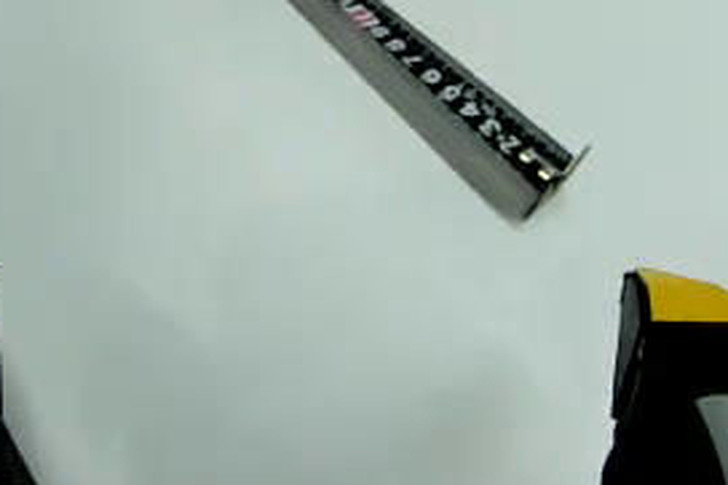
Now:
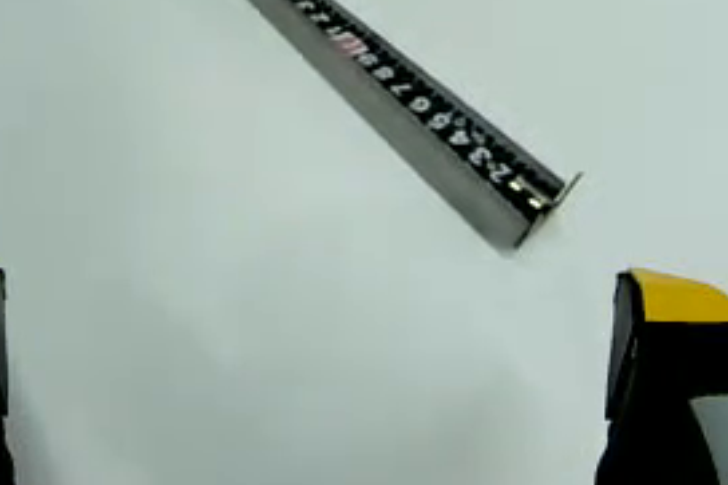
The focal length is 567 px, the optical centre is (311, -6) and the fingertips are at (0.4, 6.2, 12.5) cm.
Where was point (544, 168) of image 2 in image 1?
[553, 141]
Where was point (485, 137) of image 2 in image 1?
[495, 110]
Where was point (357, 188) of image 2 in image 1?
[368, 158]
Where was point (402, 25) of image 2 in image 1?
[413, 0]
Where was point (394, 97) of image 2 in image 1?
[406, 69]
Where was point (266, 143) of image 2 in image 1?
[277, 112]
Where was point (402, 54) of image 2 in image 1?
[413, 28]
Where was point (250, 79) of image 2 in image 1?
[261, 49]
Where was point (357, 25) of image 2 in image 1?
out of view
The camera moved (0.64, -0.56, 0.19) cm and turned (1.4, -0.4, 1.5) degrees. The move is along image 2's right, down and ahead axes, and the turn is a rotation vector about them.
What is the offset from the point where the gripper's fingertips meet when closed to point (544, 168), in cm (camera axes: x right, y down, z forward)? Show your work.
Match in image 1: (553, 141)
Lens distortion: large, but it mostly cancels out here
Without the rotation = (553, 141) rotated by (-1.4, 0.4, -1.5) degrees = (563, 150)
Parallax in x = 563 − 544 = 19 px
Pixels from centre = 563 − 311 = 252 px
Depth = (focal length × move right − pixels from centre × move ahead) / parallax = (567 × 0.64 − 252 × 0.19) / 19 = (362.88 − 47.88) / 19 = 315 / 19 = 16.6 cm
Right of the camera ≈ 7.5 cm
Down from the camera ≈ 5.6 cm
Offset = (right, down, depth) − fingertips = (7.5, 5.6, 16.6) − (0.4, 6.2, 12.5) = (7.1, -0.6, 4.1) cm
Is that point where the fingertips would close? no
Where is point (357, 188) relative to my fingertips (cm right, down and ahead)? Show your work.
Match in image 1: (368, 158)
Lens distortion: small
Without the rotation = (368, 158) rotated by (-1.4, 0.4, -1.5) degrees = (377, 172)
Parallax in x = 377 − 357 = 20 px
Pixels from centre = 377 − 311 = 66 px
Depth = (focal length × move right − pixels from centre × move ahead) / parallax = (567 × 0.64 − 66 × 0.19) / 20 = (362.88 − 12.54) / 20 = 350.34 / 20 = 17.5 cm
Right of the camera ≈ 1.5 cm
Down from the camera ≈ 6.3 cm
Offset = (right, down, depth) − fingertips = (1.5, 6.3, 17.5) − (0.4, 6.2, 12.5) = (1.1, 0.1, 5.0) cm
Is that point where the fingertips would close? no
